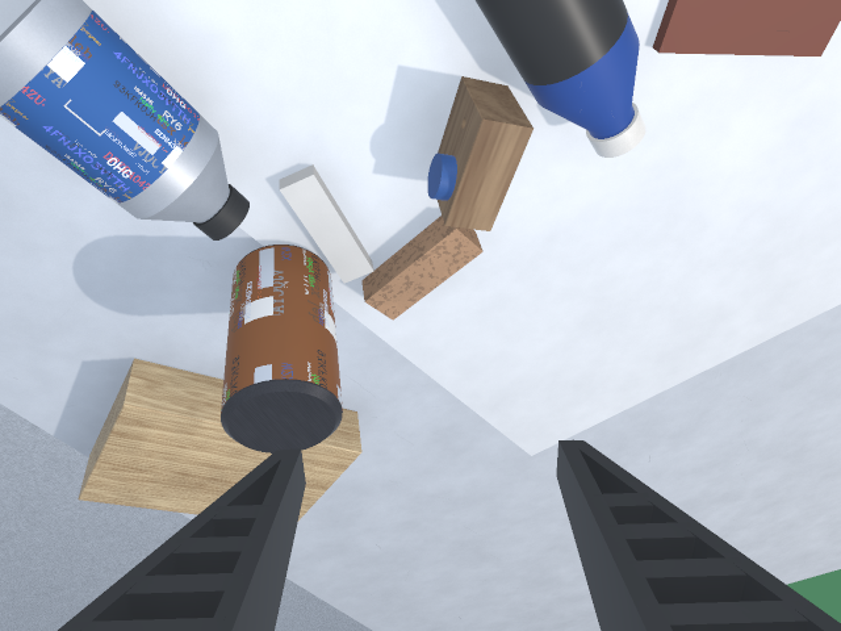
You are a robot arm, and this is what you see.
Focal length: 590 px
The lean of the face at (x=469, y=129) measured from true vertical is 1°.
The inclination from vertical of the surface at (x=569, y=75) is 68°.
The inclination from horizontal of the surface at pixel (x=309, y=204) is 0°.
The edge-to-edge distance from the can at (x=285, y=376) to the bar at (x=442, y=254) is 0.02 meters.
